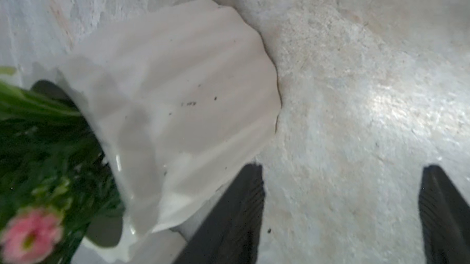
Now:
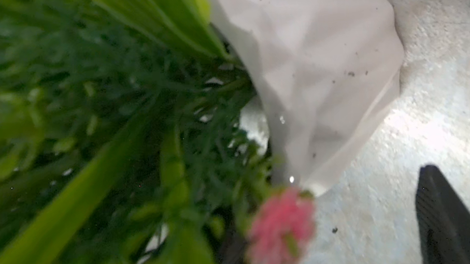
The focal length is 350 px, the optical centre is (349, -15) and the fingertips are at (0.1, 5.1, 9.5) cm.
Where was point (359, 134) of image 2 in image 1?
[217, 151]
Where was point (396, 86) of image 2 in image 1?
[273, 100]
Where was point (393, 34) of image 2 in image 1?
[261, 58]
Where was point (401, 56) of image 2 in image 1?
[273, 74]
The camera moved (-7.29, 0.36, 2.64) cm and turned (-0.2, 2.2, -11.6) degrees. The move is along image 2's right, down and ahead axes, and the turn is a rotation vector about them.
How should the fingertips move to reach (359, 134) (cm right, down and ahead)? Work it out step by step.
Same point in image 1: (217, 151)
Lens distortion: small
Without the rotation = (217, 151) rotated by (0.2, -2.2, 11.6) degrees = (170, 121)
Shift in x = 170 - 359 = -189 px
Pixels from centre = 170 - 349 = -179 px
Depth = (focal length * move right - pixels from centre * move ahead) / shift = (350 * (-7.29) - (-179) * 2.64) / (-189) = (-2551.5 - (-472.56)) / (-189) = -2078.94 / (-189) = 11.0 cm
Right of the camera ≈ 0.3 cm
Down from the camera ≈ 4.4 cm
From the fingertips = (right, down, depth) - fingertips = (0.3, 4.4, 11.0) - (0.1, 5.1, 9.5) = (0.2, -0.7, 1.5) cm
Between the fingers? no
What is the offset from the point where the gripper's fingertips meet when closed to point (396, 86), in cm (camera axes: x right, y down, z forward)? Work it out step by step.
Same point in image 1: (273, 100)
Lens distortion: small
Without the rotation = (273, 100) rotated by (0.2, -2.2, 11.6) degrees = (237, 81)
Shift in x = 237 - 396 = -159 px
Pixels from centre = 237 - 349 = -112 px
Depth = (focal length * move right - pixels from centre * move ahead) / shift = (350 * (-7.29) - (-112) * 2.64) / (-159) = (-2551.5 - (-295.68)) / (-159) = -2255.82 / (-159) = 14.2 cm
Right of the camera ≈ 1.9 cm
Down from the camera ≈ 3.8 cm
From the fingertips = (right, down, depth) - fingertips = (1.9, 3.8, 14.2) - (0.1, 5.1, 9.5) = (1.8, -1.3, 4.7) cm
Between the fingers? no
